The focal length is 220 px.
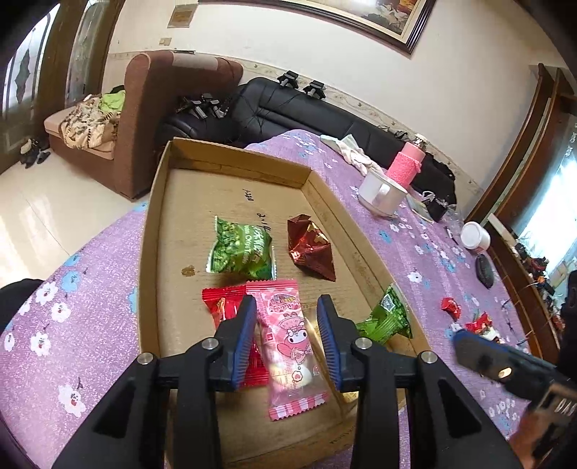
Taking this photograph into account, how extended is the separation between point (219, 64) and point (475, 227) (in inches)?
64.95

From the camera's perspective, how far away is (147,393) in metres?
0.047

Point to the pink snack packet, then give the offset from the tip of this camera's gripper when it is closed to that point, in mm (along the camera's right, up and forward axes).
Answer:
(288, 343), offset (1, -27, -3)

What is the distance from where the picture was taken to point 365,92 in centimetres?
132.2

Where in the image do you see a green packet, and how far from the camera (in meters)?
[241, 249], 0.155 meters

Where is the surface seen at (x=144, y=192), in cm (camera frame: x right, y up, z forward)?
(-96.4, 34.3, 125.1)

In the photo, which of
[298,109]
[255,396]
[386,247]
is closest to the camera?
[255,396]

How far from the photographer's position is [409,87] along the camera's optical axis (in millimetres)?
1193

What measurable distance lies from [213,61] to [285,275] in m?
1.531

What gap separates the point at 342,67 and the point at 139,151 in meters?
1.512

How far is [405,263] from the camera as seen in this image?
12.03 inches

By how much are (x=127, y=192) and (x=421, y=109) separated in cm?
218.4

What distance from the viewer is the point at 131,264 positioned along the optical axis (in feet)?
0.452

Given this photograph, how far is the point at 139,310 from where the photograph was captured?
0.292 ft

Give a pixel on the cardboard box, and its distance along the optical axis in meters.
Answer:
(151, 253), 0.135 meters

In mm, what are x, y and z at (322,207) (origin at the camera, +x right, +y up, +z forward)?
(47, 47, 291)

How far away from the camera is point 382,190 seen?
1.062 ft

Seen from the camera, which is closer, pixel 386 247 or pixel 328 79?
pixel 386 247

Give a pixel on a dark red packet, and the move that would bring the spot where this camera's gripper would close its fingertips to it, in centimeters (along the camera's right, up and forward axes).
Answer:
(309, 249), offset (2.0, 2.9, 6.4)

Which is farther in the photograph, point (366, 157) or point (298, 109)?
point (298, 109)

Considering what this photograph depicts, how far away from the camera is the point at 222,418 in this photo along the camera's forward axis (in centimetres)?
9.5
